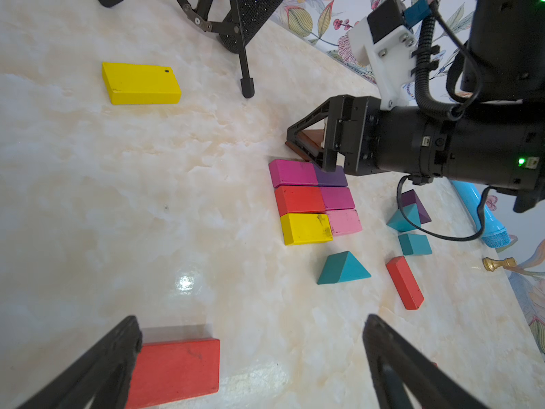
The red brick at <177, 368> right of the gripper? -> no
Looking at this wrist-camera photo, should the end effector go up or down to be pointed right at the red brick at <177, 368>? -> down
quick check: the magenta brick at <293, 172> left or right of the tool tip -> right
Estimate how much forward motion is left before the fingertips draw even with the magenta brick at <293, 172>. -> 18.8 cm
